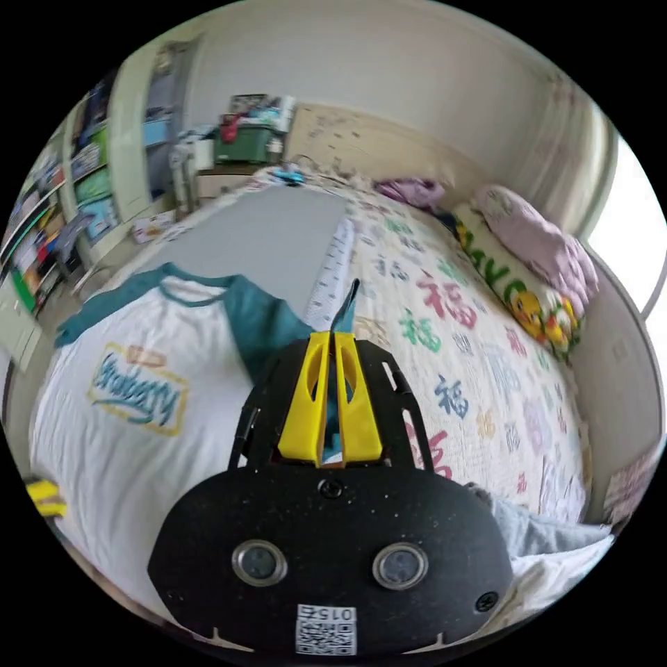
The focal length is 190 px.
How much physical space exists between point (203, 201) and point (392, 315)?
1.764 m

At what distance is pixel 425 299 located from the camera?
49.6 centimetres

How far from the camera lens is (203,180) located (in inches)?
40.66

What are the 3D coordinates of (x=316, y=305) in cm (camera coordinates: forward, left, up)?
(38.3, 3.6, 6.0)

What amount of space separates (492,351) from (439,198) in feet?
4.675

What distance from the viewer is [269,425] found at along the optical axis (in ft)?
0.215

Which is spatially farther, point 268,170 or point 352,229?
point 268,170

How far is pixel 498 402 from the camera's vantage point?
0.347 m

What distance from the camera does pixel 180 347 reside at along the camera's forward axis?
258 mm

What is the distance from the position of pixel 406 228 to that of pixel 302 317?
807 mm

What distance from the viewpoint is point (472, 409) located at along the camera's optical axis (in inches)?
12.67

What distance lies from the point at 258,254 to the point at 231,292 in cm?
16.3

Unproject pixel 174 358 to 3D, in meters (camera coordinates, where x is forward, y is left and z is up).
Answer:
(0.245, 0.249, -0.035)

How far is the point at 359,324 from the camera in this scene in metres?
0.385

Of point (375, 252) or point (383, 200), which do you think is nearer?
point (375, 252)

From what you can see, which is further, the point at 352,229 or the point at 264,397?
the point at 352,229

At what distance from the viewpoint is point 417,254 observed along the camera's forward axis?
0.674 metres

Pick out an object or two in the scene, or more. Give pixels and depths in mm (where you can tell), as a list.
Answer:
- grey mat (264, 236): 504 mm
- pink blanket (542, 250)
- teal sleeve (267, 323): 319 mm
